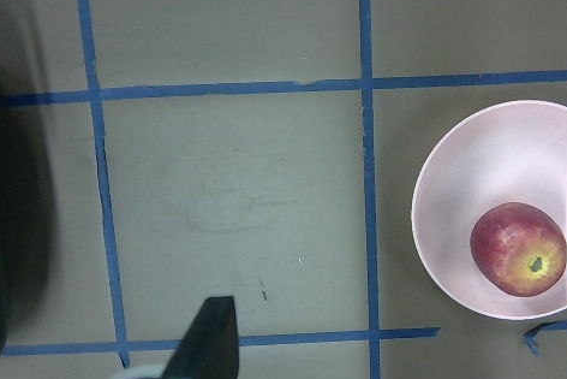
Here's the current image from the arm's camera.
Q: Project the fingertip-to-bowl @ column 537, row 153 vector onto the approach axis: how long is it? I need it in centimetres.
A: It's 35.6 cm.
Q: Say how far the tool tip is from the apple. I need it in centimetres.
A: Distance is 31.3 cm.
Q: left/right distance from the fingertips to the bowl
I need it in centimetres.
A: I'd say 13.7 cm right.
